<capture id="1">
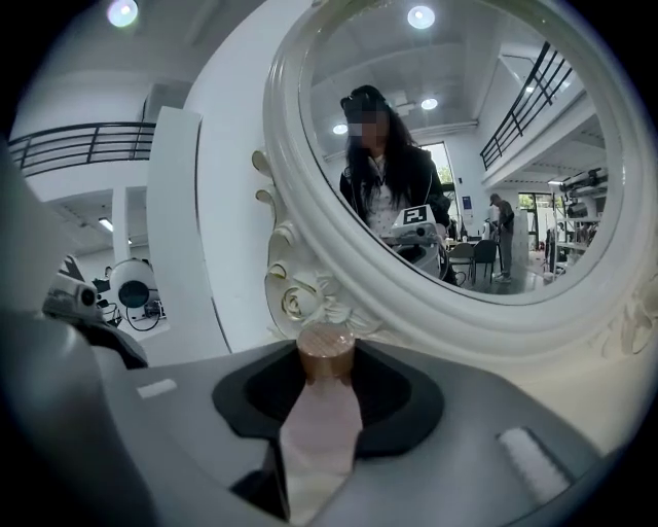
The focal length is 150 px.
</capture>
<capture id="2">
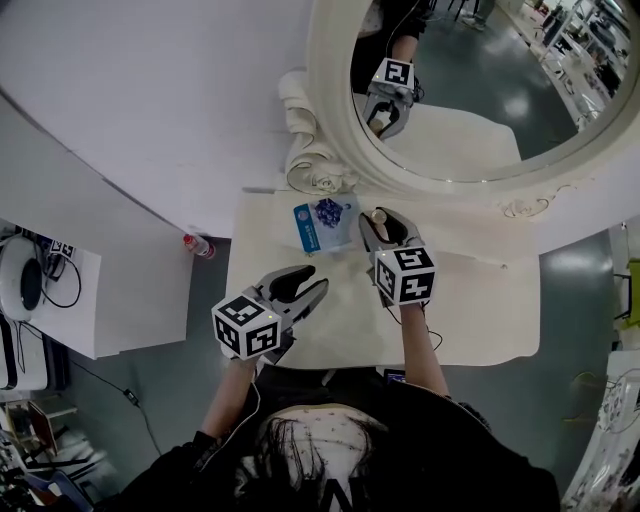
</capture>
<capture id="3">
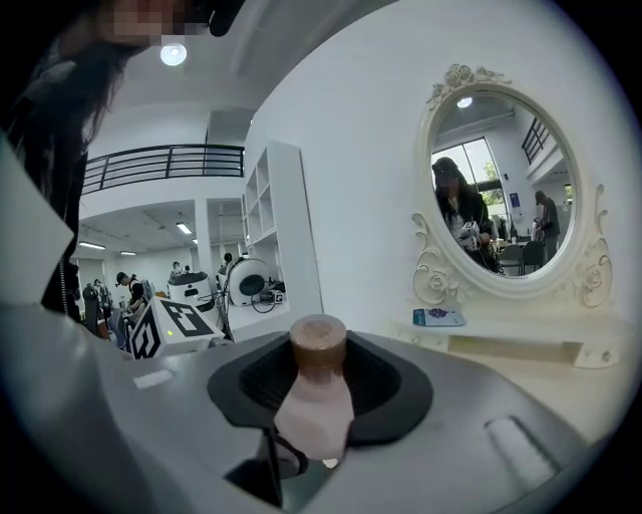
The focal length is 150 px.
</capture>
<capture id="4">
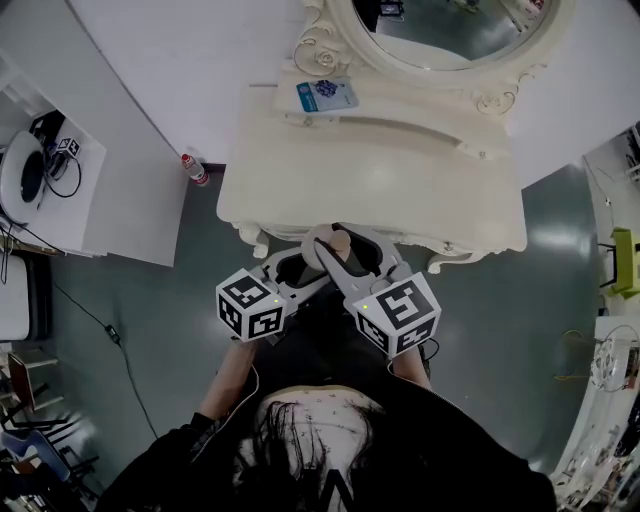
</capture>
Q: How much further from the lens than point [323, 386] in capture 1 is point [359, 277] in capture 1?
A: Approximately 5.3 cm.
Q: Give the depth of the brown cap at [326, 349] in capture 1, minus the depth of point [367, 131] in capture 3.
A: -44.5 cm.
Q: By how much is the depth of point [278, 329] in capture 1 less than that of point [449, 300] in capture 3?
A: 13.1 cm.
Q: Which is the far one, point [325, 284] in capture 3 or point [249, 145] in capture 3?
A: Point [249, 145] in capture 3.
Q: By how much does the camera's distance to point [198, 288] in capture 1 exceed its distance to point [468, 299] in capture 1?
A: Approximately 51.0 cm.
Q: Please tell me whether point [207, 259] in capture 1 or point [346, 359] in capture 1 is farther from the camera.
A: Point [207, 259] in capture 1.
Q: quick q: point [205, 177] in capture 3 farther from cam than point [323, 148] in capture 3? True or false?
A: True.
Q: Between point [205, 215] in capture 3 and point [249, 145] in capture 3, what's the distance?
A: Approximately 155.9 cm.
